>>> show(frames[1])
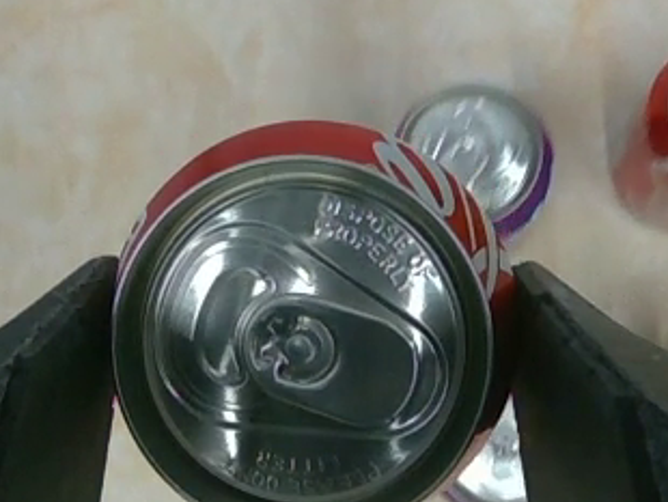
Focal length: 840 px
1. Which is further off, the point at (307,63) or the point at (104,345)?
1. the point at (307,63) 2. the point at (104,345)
1. the point at (307,63)
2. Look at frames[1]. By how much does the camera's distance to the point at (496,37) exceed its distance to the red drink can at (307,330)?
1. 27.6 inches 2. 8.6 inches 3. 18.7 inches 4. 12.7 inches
4. 12.7 inches
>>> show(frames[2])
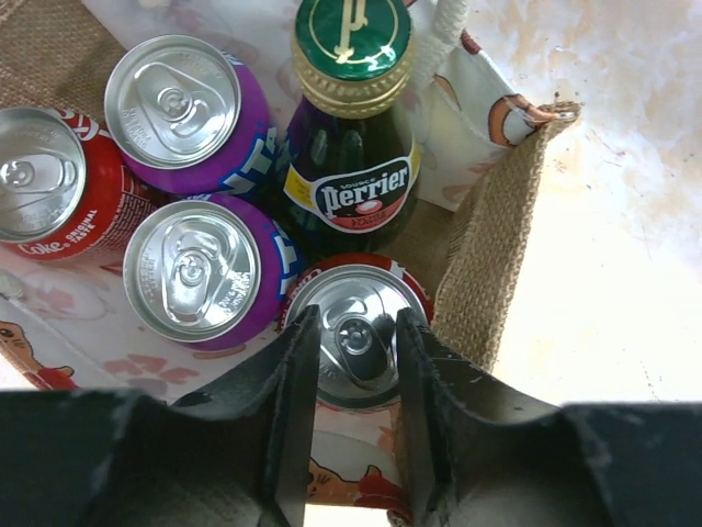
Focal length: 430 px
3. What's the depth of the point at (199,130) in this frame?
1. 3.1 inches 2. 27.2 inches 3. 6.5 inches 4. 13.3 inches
3. 6.5 inches
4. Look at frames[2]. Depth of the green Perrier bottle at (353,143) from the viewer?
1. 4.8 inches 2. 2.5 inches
1. 4.8 inches
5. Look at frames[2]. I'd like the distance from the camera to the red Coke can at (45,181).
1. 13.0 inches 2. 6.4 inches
2. 6.4 inches
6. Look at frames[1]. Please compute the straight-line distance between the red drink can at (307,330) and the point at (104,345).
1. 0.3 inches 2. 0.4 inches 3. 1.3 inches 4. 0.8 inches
3. 1.3 inches
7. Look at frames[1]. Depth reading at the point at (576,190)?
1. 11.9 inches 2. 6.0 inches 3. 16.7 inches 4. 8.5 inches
3. 16.7 inches
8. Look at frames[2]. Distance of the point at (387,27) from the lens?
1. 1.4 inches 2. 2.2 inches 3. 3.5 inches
3. 3.5 inches
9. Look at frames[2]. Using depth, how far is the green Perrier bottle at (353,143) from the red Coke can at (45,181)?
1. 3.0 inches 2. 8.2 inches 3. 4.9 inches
3. 4.9 inches
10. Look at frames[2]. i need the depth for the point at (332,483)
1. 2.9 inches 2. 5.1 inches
2. 5.1 inches
